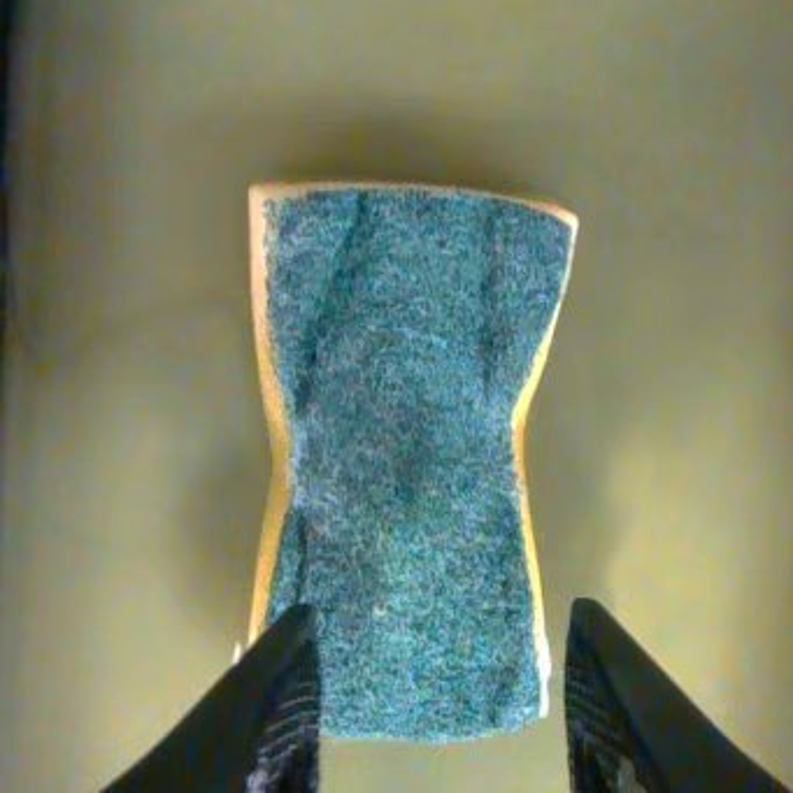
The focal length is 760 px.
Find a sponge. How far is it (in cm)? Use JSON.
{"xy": [408, 273], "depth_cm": 11.8}
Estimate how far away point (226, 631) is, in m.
0.149
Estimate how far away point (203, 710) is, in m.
0.067
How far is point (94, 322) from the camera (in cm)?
14.0
